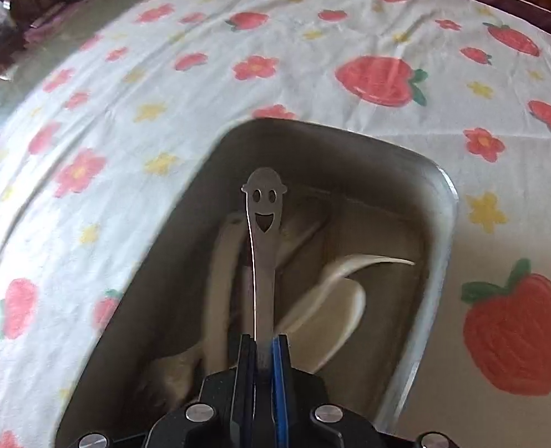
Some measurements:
Estimate the distance between the camera and the metal tray located at (x=443, y=199). Report lengths in millimetres. Roughly is fine. Reply in plain English.
Answer: The depth of the metal tray located at (x=443, y=199) is 150 millimetres.
between the spot at pixel (x=6, y=117) and the spot at pixel (x=433, y=383) which is further from camera
Reply in plain English.
Answer: As for the spot at pixel (x=6, y=117) and the spot at pixel (x=433, y=383), the farther away is the spot at pixel (x=6, y=117).
Please tell me the depth of the steel spoon located at (x=265, y=220) as seen from the camera. Report lengths in millimetres. Roughly is fine. Reply in plain English.
Answer: From the viewpoint of this photo, the steel spoon located at (x=265, y=220) is 153 millimetres away.
